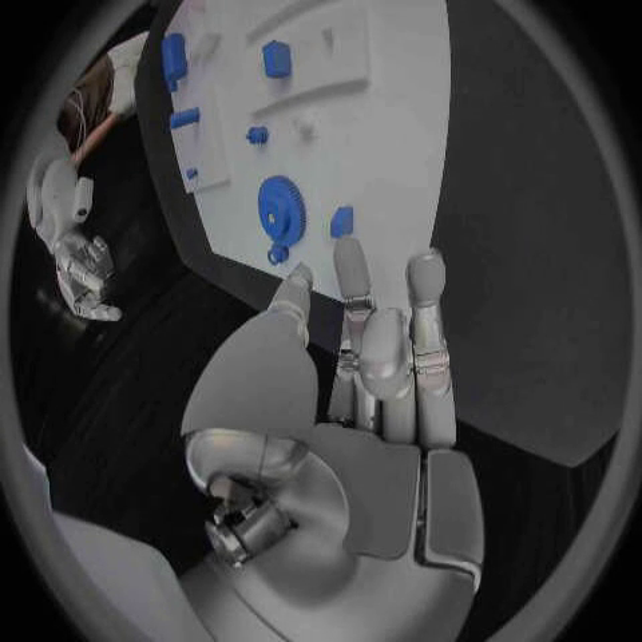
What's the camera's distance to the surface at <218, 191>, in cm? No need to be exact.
About 22 cm.
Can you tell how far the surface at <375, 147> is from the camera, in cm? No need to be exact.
About 10 cm.
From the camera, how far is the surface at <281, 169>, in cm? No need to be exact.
About 15 cm.
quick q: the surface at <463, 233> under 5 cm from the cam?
No.
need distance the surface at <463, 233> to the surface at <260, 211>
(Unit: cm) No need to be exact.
About 19 cm.
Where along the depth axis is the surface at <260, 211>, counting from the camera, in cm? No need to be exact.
About 17 cm.
